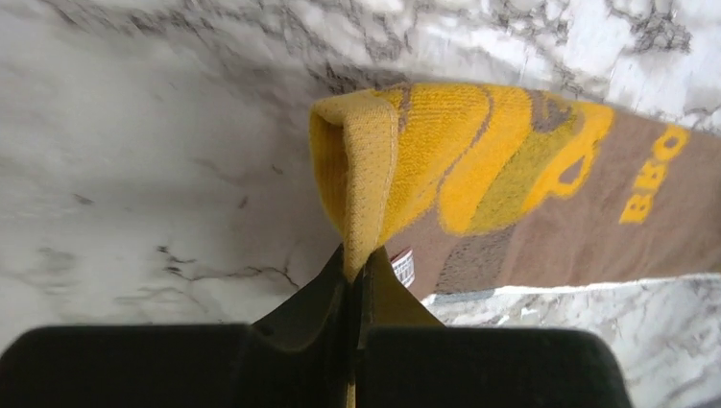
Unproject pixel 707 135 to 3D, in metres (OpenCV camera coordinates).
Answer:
(0.270, -0.053, 0.308)

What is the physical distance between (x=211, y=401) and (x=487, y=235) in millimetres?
227

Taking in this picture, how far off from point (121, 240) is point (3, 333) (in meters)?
0.051

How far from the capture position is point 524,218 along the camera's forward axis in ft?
0.819

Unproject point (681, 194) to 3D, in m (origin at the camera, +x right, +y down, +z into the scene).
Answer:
(0.258, -0.008, 0.320)

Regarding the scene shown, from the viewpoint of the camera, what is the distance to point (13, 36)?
5.02 inches

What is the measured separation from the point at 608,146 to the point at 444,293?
0.143 meters

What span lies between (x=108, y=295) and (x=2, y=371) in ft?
0.501

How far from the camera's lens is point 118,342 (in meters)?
0.034

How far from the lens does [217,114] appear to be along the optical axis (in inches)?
6.25

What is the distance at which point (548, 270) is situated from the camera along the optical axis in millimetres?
282

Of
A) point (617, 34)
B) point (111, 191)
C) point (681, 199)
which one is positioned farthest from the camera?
point (681, 199)

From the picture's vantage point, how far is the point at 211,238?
17.6cm

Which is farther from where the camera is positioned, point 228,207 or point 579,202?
point 579,202

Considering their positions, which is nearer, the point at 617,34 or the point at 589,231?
the point at 617,34

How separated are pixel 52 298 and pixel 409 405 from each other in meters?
0.175

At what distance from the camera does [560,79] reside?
0.742 ft

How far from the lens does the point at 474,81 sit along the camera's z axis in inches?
7.97

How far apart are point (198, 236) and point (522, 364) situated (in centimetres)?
16.2

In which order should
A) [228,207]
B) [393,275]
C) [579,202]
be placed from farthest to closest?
[579,202], [228,207], [393,275]

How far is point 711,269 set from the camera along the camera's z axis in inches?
15.47

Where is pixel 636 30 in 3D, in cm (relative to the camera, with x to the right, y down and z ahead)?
(16.6, -10.4, 23.8)

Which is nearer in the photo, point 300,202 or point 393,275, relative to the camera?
point 393,275
